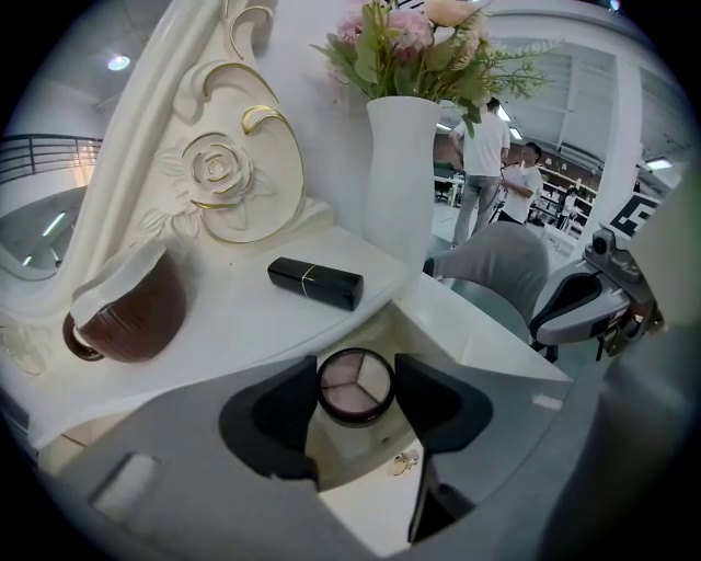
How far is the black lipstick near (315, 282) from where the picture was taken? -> 108 mm
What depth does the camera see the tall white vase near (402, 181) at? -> 150 mm
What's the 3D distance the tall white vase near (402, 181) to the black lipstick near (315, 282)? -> 132 mm
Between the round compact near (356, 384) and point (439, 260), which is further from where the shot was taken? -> point (439, 260)
